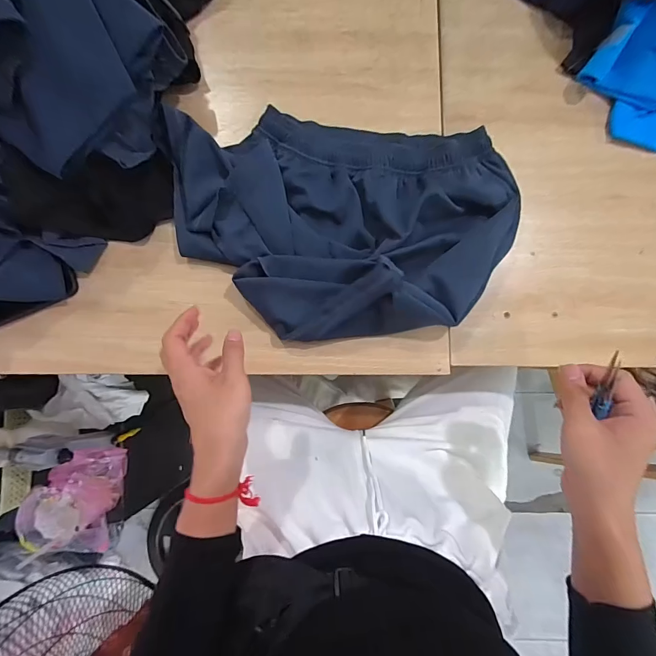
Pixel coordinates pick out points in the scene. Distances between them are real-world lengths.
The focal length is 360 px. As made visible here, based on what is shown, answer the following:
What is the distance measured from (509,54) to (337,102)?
0.883 ft

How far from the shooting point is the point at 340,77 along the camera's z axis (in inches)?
22.01

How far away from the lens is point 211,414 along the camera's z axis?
349mm

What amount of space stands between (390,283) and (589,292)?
310mm

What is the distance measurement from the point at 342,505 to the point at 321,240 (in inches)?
13.58

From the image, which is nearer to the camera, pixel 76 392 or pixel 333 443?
pixel 333 443

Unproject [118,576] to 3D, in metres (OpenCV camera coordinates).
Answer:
(-0.406, 0.484, 0.690)

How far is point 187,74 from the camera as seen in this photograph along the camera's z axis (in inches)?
20.61

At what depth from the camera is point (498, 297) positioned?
1.673 ft

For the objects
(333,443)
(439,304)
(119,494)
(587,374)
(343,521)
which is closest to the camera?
(587,374)

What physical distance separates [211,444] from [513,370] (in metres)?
0.523

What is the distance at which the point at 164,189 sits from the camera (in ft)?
1.805

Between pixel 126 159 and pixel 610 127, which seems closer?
pixel 126 159

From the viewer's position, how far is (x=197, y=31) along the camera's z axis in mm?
566

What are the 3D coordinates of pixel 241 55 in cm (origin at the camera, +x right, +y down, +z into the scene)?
(-13.5, -42.5, 56.8)

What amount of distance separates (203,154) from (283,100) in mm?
162

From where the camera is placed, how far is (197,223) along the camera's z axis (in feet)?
1.618

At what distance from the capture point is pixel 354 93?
0.555m

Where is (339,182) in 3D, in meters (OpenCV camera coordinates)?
(0.016, -0.203, 0.507)

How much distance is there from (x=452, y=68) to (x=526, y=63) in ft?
0.359

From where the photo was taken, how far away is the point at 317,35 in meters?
0.569

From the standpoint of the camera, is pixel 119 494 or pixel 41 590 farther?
pixel 119 494

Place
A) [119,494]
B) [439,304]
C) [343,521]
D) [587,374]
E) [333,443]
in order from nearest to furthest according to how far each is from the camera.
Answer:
[587,374]
[343,521]
[439,304]
[333,443]
[119,494]
